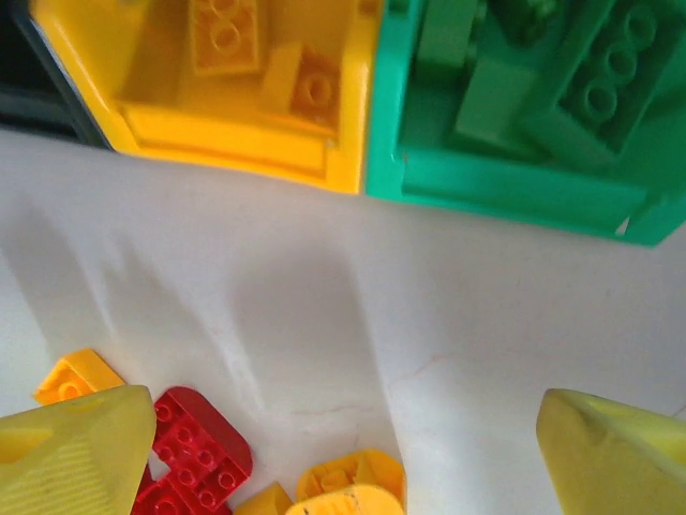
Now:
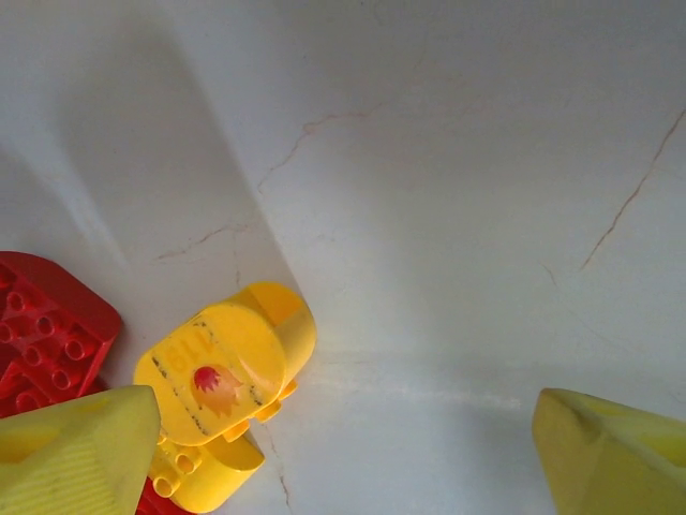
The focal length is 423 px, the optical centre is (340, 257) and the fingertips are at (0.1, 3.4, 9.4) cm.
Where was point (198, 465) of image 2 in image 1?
out of view
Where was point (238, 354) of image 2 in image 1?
out of view
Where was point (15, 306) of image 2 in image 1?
[182, 437]
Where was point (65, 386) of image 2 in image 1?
[209, 505]
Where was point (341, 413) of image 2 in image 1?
out of view
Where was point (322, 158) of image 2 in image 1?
[440, 379]
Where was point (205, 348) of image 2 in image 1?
[349, 510]
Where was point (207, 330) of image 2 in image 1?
[354, 500]
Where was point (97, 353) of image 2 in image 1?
[240, 483]
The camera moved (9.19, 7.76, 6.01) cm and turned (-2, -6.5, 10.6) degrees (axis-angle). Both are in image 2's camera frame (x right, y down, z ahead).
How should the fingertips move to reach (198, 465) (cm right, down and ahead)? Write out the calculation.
Match in image 1: out of view, so can't triangulate
Depth ≈ 16.0 cm
Right of the camera = (x − centre x) × depth / focal length = (198 − 340) × 16.0 / 423 = -5.4 cm
Down from the camera = (y − centre y) × depth / focal length = (465 − 257) × 16.0 / 423 = 7.9 cm
Offset = (right, down, depth) − fingertips = (-5.4, 7.9, 16.0) − (0.1, 3.4, 9.4) = (-5.5, 4.5, 6.6) cm
Between the fingers? no
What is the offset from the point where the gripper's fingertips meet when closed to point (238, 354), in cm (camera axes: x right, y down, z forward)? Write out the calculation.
Match in image 1: out of view, so can't triangulate
Depth ≈ 13.5 cm
Right of the camera = (x − centre x) × depth / focal length = (238 − 340) × 13.5 / 423 = -3.3 cm
Down from the camera = (y − centre y) × depth / focal length = (354 − 257) × 13.5 / 423 = 3.1 cm
Offset = (right, down, depth) − fingertips = (-3.3, 3.1, 13.5) − (0.1, 3.4, 9.4) = (-3.4, -0.3, 4.1) cm
Between the fingers? no
